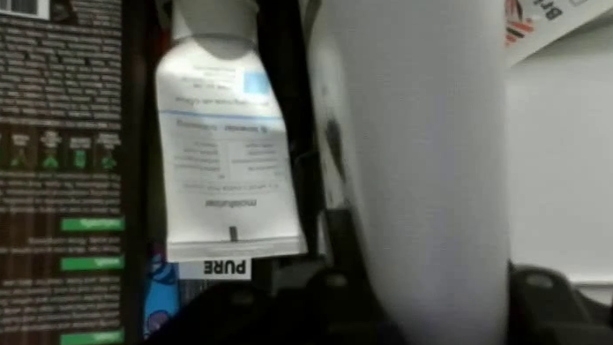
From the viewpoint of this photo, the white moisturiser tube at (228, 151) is 21 cm away.
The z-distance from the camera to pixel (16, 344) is 17 cm.
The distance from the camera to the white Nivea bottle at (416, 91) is 12 cm.
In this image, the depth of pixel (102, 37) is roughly 19 cm.
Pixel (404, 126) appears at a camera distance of 12 cm.
